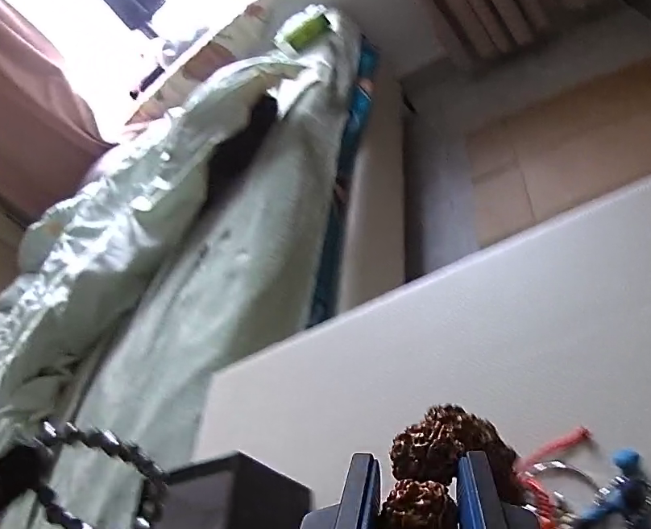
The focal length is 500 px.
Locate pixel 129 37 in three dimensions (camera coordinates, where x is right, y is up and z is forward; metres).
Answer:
(-1.141, 1.298, 2.450)

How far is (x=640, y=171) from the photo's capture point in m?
0.808

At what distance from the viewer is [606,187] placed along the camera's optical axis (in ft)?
2.771

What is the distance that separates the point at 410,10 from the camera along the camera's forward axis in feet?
4.914

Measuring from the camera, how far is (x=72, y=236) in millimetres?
1224

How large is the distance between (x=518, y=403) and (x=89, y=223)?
1249 mm

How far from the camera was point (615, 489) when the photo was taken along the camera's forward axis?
0.150m

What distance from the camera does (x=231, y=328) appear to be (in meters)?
0.499

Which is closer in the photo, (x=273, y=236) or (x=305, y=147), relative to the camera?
(x=273, y=236)

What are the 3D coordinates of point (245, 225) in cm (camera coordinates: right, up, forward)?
(-10.5, 5.2, 64.6)

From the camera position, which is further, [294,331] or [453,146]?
[453,146]

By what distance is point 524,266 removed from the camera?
0.267 meters

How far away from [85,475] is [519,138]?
114.1 cm

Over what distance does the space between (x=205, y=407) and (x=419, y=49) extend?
4.989 feet

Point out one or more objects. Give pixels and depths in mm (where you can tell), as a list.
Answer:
- brown rough-bead bracelet (420, 514)
- box (230, 514): 218 mm

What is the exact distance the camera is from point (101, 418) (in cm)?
57.7

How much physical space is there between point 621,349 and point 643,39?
1.337 m

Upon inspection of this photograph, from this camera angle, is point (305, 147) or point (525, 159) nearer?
point (305, 147)
